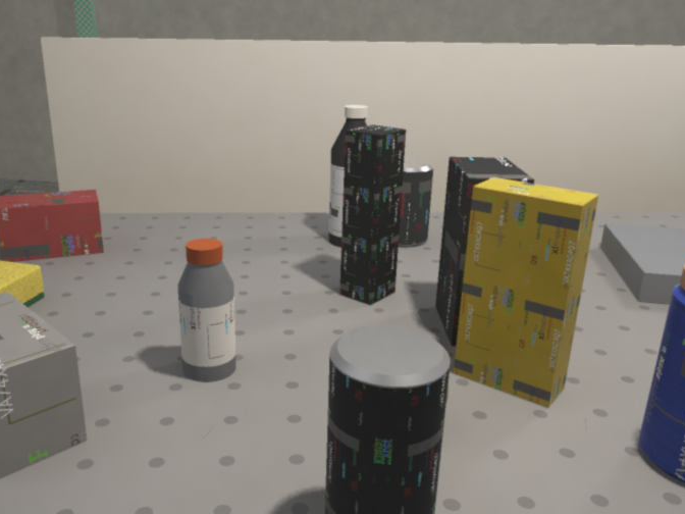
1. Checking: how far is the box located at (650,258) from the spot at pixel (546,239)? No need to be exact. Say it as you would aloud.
fourteen inches
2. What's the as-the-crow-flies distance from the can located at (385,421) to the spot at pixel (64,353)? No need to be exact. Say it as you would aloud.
nine inches
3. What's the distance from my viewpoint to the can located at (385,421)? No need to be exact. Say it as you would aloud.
thirteen inches
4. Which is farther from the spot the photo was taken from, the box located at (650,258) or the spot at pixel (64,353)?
the box located at (650,258)
